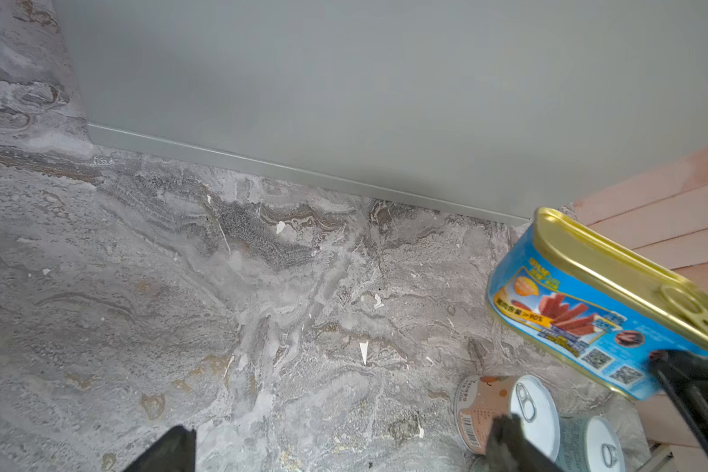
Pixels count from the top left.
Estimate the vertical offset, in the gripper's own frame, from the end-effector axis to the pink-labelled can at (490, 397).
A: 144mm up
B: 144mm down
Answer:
B
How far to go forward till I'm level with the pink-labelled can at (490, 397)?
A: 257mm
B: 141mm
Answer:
B
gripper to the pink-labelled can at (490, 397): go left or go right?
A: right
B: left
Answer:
A
